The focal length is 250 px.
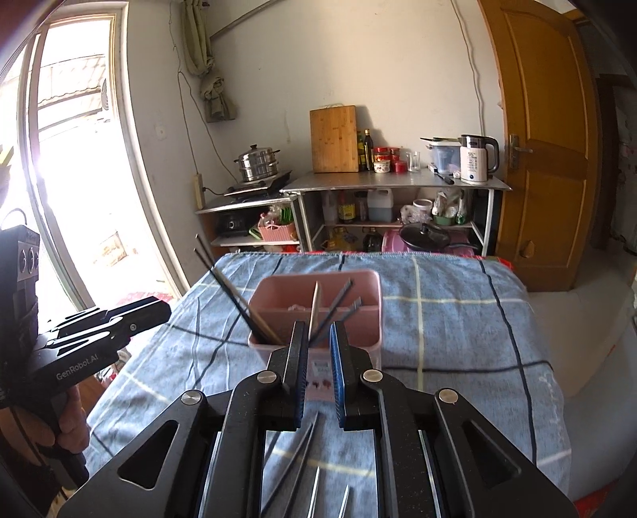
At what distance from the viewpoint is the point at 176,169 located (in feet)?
4.120

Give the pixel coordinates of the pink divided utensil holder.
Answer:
(316, 318)

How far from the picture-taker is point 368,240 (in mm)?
1653

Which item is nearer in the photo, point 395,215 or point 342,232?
point 395,215

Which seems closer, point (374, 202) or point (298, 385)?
point (298, 385)

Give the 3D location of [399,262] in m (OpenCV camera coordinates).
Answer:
(0.182, -0.010, 0.524)

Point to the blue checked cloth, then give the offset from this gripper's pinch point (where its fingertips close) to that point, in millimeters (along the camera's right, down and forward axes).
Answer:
(445, 318), offset (215, 50, 237)

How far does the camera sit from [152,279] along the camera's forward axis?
2178 mm

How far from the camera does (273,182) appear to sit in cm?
135.5

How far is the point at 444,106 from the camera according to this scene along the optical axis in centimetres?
110.6

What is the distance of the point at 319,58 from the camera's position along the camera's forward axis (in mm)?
1152

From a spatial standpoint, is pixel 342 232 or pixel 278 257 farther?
pixel 342 232

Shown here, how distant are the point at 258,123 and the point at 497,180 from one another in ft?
5.176

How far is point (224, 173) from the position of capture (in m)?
1.644

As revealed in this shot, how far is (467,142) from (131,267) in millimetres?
3728

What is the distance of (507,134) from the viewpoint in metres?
0.809

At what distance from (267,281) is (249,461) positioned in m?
0.273

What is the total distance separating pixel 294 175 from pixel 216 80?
0.960 metres

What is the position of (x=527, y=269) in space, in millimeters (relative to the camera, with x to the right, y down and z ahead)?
(1317, 16, 1110)
